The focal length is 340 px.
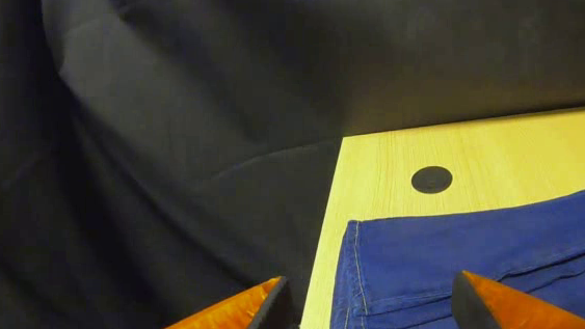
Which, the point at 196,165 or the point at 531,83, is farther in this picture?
the point at 196,165

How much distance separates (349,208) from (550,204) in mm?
251

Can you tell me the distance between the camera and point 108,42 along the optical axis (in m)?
0.433

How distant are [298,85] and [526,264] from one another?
401 millimetres

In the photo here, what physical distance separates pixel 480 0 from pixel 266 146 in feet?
1.352

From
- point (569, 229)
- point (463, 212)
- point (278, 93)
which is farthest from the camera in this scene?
point (278, 93)

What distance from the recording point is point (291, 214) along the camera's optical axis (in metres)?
0.608

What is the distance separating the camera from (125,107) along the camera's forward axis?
1.608ft

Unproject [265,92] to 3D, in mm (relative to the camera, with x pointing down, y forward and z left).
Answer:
(-123, 501, 44)

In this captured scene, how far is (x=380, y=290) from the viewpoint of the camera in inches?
11.64

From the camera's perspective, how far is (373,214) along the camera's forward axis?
40.1 centimetres

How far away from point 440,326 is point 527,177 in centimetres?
24.3

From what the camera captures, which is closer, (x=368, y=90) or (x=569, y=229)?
(x=569, y=229)

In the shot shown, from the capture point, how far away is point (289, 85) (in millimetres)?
486

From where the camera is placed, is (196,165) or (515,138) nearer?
(515,138)

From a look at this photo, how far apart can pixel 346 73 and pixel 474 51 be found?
18.4 centimetres

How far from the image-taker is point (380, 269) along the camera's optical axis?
12.52 inches

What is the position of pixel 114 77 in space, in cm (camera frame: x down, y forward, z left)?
(-14.7, 46.3, 29.3)

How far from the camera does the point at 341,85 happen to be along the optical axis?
0.471m

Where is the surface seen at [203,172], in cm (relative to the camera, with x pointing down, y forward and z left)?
(1.8, 56.7, 15.7)

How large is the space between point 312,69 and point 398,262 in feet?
1.037

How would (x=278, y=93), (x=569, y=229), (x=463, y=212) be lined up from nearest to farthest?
(x=569, y=229) < (x=463, y=212) < (x=278, y=93)

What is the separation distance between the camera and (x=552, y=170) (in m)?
0.330
